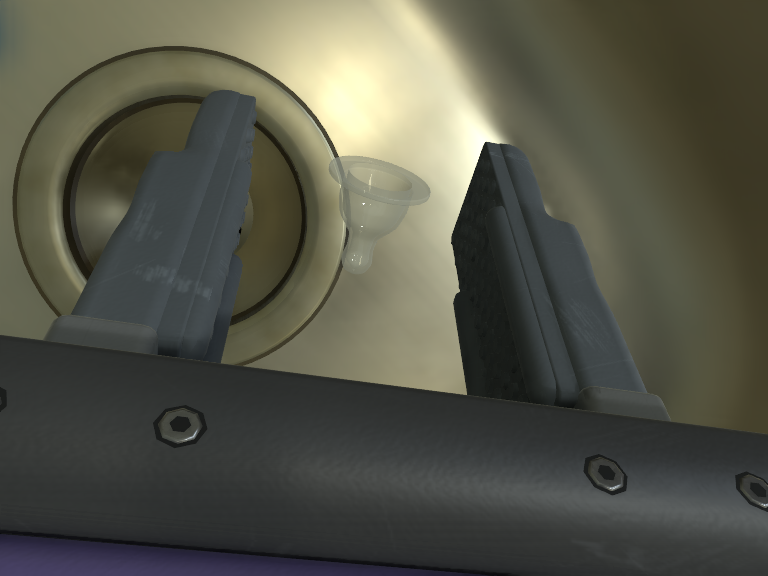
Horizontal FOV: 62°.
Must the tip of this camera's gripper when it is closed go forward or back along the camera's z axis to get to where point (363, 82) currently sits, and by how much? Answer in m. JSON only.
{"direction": "forward", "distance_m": 0.079}

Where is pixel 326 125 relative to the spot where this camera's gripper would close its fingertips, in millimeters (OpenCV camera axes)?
(-15, -31, 80)

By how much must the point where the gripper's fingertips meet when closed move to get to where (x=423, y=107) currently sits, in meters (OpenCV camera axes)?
(0.020, -0.039, 0.084)

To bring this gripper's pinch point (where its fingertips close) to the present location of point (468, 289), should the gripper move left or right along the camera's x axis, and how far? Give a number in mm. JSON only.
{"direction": "right", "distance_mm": 24}

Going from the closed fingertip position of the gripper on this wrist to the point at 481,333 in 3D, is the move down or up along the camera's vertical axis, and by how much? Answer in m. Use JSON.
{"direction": "down", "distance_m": 0.036}

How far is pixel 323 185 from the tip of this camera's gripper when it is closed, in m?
0.086

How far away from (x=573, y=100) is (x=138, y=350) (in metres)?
0.198

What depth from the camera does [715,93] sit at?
193mm

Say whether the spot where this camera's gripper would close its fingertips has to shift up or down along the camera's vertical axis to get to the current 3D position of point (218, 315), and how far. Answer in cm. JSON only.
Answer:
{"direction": "down", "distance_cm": 3.2}

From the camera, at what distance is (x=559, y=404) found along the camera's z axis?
0.296 ft

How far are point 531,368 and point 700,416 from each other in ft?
0.607

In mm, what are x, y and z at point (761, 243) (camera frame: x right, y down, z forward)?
(126, -15, 215)

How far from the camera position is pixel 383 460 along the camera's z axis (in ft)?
0.205

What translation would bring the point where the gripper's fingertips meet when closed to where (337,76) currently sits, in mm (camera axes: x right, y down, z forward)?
(-11, -48, 78)

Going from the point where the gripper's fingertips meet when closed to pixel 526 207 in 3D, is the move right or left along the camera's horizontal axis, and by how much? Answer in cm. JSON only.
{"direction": "right", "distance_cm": 3.3}

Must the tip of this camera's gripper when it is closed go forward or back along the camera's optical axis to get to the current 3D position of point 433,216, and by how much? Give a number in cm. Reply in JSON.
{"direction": "forward", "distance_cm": 9.2}

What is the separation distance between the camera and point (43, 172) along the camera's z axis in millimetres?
221

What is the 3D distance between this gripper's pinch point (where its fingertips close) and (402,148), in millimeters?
90

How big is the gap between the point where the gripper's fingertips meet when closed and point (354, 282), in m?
0.096

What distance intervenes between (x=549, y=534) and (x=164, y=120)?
0.712 ft
